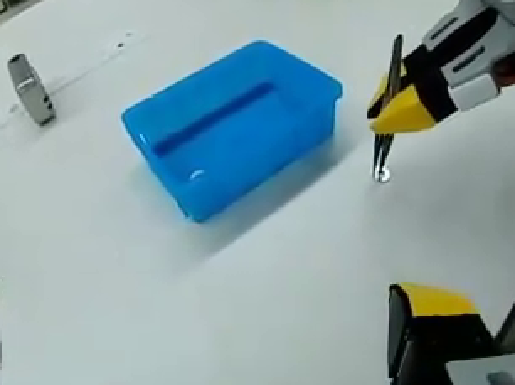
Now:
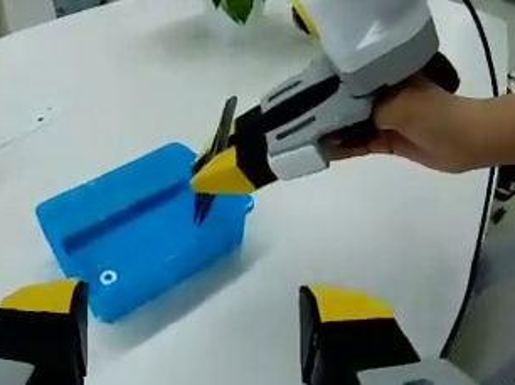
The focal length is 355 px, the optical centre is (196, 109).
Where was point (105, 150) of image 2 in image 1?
[188, 62]
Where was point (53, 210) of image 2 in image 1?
[140, 116]
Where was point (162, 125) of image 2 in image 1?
[243, 34]
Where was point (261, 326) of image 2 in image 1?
[358, 218]
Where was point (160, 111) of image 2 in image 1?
[240, 23]
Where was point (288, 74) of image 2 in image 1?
out of view
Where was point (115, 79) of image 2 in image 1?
[191, 1]
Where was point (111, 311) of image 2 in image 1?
[204, 208]
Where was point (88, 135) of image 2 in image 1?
[170, 52]
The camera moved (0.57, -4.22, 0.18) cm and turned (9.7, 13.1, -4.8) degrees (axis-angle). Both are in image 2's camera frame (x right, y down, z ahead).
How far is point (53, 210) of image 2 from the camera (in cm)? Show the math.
Match in image 1: (140, 116)
Lens distortion: too large to triangulate
Depth ≈ 30.2 cm
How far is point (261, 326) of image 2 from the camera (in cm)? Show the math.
Match in image 1: (358, 218)
Lens distortion: too large to triangulate
Depth ≈ 24.2 cm
